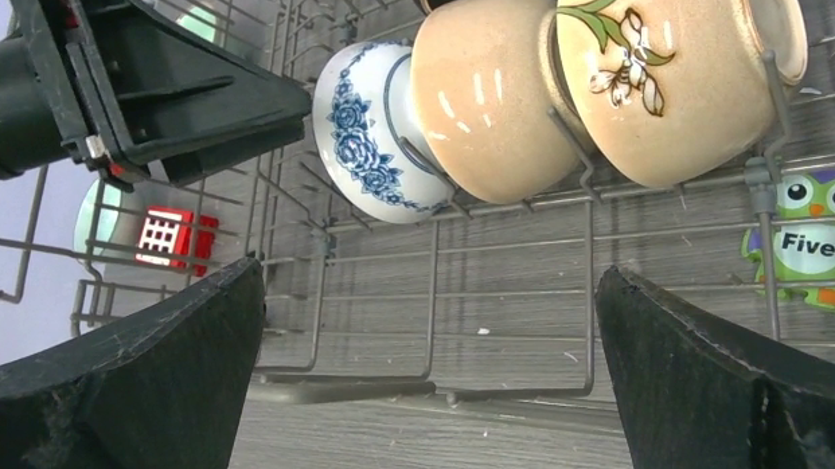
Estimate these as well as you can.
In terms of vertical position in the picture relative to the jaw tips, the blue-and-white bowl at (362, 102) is further up.
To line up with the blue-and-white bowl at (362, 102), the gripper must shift left.
